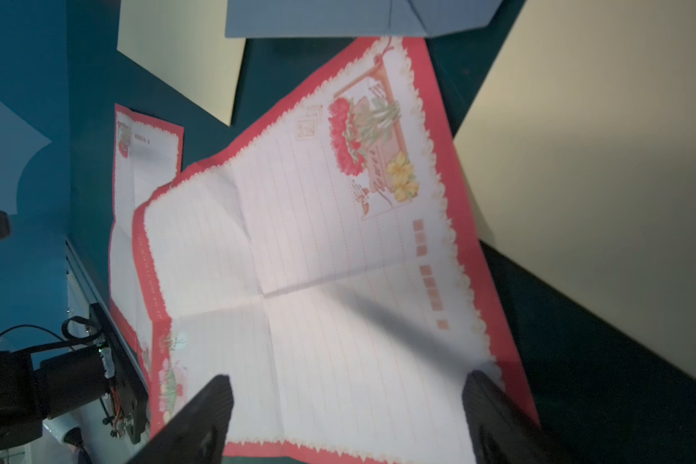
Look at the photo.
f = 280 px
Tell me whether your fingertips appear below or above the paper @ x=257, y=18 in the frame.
below

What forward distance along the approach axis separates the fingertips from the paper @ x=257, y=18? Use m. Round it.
0.10 m

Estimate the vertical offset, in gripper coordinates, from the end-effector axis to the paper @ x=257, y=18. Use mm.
115 mm up

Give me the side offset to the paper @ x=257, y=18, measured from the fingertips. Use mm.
43 mm left

